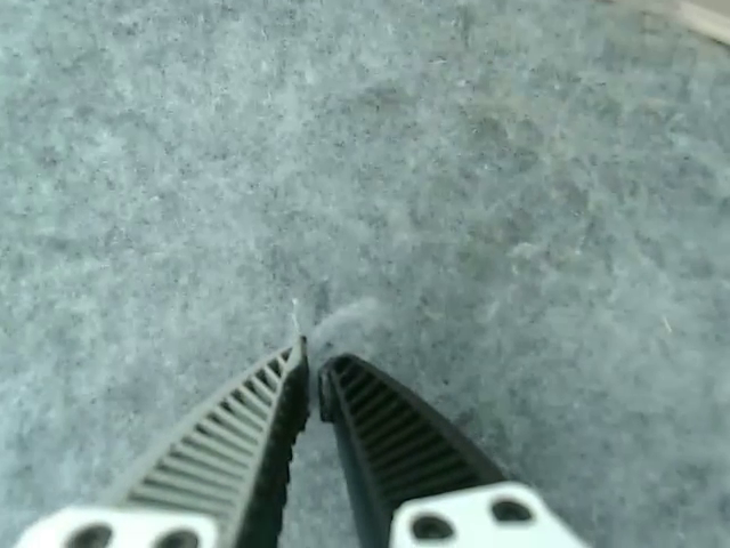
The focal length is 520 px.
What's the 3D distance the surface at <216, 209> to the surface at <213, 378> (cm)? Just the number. 5.0
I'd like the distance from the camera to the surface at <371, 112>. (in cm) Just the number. 15.8
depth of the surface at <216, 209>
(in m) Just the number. 0.156
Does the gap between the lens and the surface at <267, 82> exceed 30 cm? No.
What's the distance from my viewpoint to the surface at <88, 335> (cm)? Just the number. 15.2
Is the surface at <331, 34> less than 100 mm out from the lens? No.
